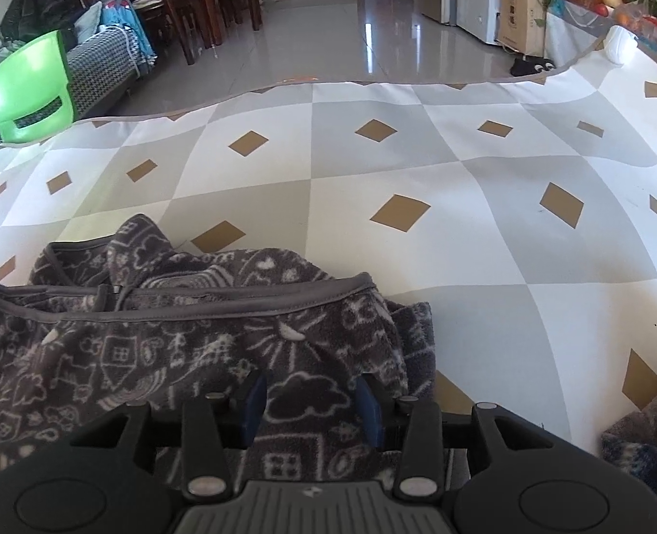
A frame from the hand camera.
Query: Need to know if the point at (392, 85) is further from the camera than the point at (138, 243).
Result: Yes
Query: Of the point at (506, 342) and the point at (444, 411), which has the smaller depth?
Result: The point at (444, 411)
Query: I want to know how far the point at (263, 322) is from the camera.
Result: 0.193 metres
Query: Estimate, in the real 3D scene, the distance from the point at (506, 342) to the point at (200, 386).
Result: 0.184 metres
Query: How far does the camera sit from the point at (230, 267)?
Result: 0.255 metres
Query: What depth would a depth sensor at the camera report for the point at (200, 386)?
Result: 0.162 metres
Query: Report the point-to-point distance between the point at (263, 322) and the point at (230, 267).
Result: 0.077 metres
